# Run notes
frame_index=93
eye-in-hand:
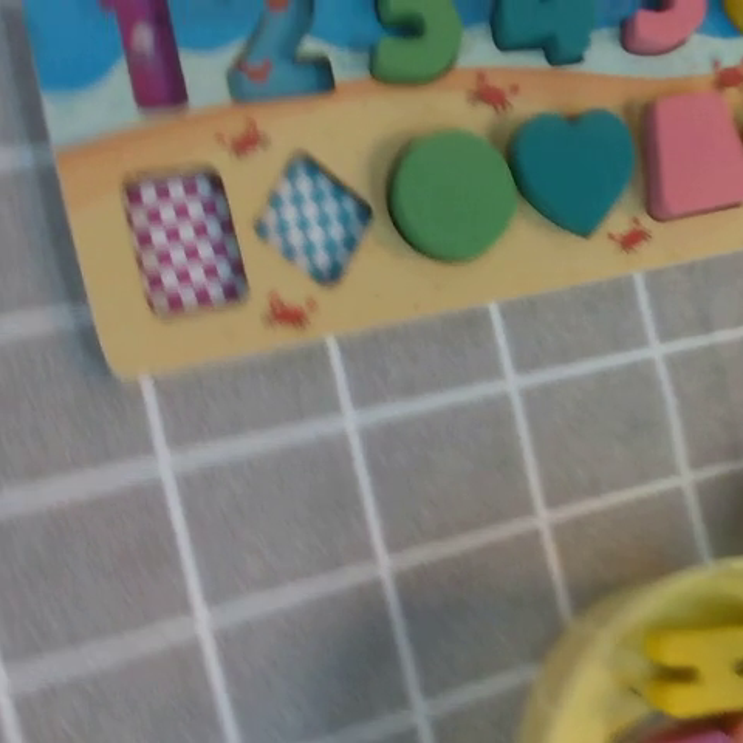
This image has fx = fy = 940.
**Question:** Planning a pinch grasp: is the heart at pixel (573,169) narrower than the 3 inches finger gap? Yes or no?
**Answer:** Yes.

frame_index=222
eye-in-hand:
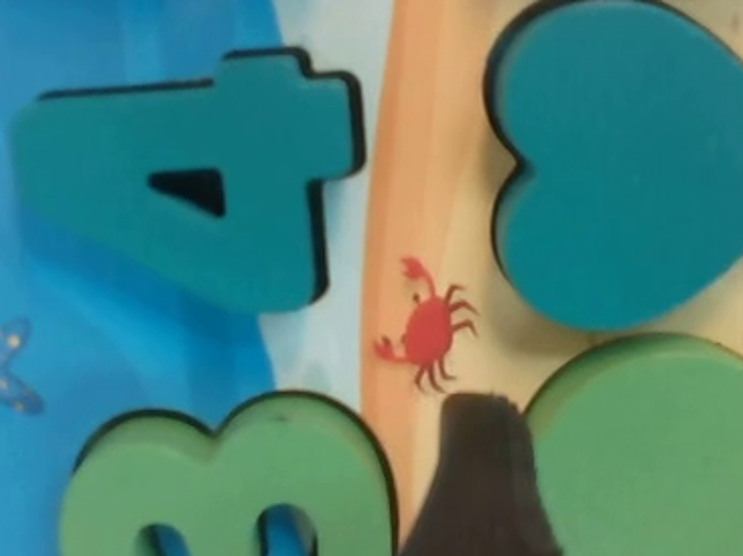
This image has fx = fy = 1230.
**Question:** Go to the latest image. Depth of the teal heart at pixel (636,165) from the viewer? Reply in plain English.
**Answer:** Depth: 5 inches.

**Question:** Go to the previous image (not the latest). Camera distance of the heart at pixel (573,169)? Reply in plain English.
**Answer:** The heart at pixel (573,169) sits about 10 inches away.

